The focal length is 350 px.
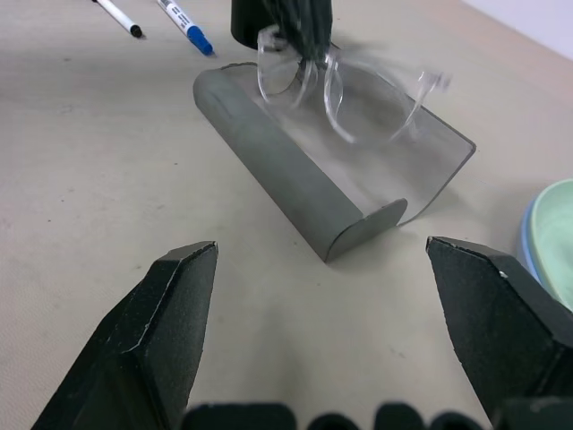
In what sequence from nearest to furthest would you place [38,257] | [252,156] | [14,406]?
1. [14,406]
2. [38,257]
3. [252,156]

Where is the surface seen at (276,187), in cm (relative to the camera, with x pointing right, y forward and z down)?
(-0.3, 17.7, -1.4)

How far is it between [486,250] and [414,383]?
83mm

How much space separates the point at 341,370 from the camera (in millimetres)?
138

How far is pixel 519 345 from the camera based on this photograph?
64mm

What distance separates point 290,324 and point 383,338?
41mm

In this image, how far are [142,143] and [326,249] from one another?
0.399 ft

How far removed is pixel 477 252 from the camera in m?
0.08

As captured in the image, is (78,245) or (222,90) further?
(222,90)

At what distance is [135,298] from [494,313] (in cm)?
7.2

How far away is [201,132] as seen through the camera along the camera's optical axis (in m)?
0.22

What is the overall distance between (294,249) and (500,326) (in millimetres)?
112

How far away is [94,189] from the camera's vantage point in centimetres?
17.5

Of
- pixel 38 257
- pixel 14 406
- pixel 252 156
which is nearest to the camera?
pixel 14 406

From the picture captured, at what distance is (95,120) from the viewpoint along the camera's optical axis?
20.8cm

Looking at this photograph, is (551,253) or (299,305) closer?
(299,305)

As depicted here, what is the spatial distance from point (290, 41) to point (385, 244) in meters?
0.13

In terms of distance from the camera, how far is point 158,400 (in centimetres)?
6.4

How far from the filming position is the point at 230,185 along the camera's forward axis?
196mm

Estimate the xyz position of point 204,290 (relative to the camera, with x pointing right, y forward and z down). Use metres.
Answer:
(-0.020, 0.093, 0.020)

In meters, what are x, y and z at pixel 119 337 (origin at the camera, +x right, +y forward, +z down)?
(-0.028, 0.060, 0.021)

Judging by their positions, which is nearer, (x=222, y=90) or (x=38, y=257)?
(x=38, y=257)

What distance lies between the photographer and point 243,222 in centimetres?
18.0
